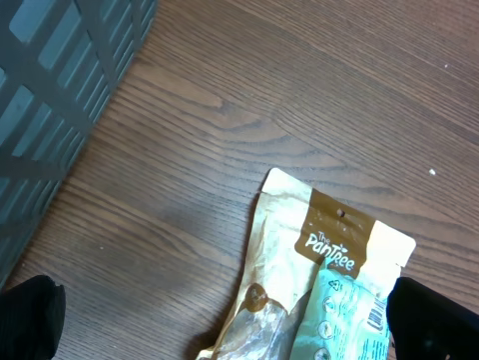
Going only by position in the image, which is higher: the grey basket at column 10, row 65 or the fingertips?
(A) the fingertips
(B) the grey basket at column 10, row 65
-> (B) the grey basket at column 10, row 65
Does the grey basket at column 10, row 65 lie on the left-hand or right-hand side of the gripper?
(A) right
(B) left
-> (B) left
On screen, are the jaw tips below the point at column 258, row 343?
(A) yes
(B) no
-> (B) no
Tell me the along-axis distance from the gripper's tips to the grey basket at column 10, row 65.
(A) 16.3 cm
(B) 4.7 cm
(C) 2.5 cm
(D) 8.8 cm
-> (B) 4.7 cm
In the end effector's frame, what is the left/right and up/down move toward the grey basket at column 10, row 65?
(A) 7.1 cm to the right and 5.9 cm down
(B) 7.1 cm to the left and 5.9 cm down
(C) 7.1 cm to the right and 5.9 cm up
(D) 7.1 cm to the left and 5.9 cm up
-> (D) 7.1 cm to the left and 5.9 cm up
